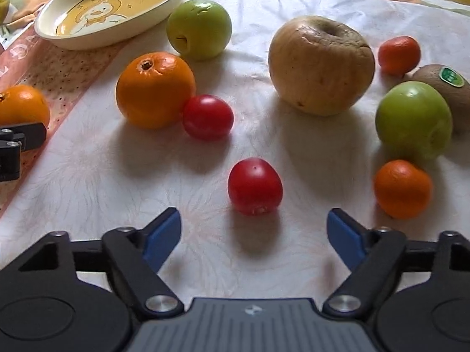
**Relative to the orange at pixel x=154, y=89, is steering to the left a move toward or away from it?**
Toward

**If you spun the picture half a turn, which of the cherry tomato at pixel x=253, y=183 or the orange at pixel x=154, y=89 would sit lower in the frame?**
The orange

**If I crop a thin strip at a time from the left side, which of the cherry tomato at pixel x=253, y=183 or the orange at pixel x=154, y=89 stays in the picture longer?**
The cherry tomato

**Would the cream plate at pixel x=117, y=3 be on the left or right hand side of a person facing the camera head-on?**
Right

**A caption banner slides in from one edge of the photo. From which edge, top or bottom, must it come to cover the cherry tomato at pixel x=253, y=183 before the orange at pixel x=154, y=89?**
Bottom

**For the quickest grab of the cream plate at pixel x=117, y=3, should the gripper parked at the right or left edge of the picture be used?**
Left

